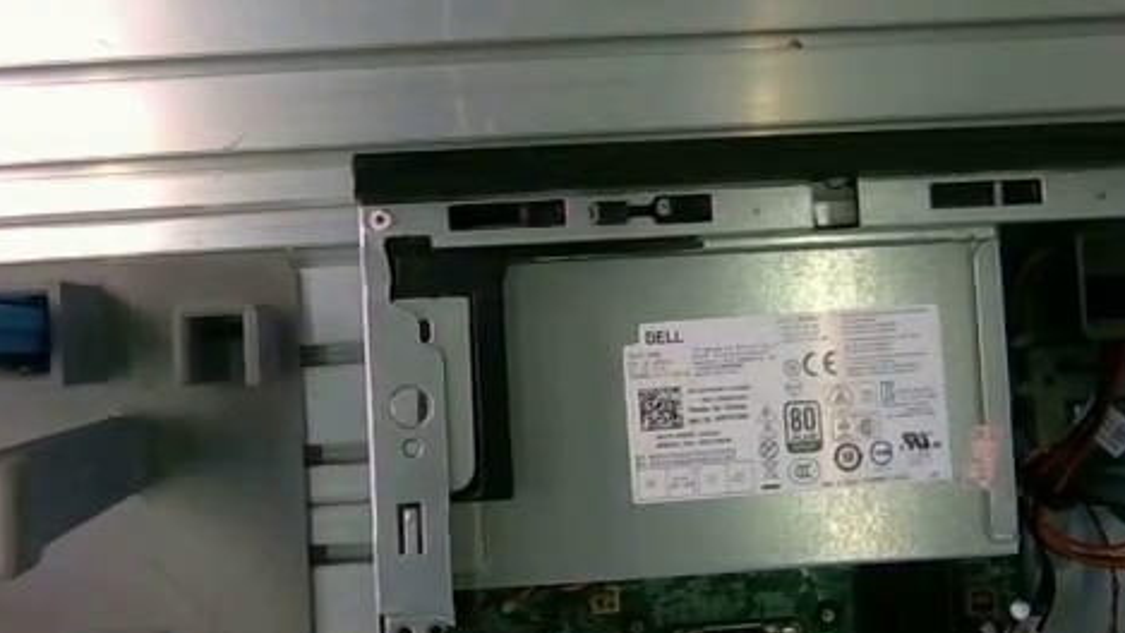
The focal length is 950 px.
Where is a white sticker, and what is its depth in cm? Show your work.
Location: (783, 404)
Edges: (627, 415), (942, 390)
Size in the image = √((942 − 627)² + (415 − 390)²) = 316 px
Real size ≈ 7.6 cm
Depth = focal length × real size / size in the image = 950 × 7.6 / 316 = 22.8 cm
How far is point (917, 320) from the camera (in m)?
0.23
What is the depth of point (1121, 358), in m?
0.32
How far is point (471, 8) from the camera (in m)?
0.39
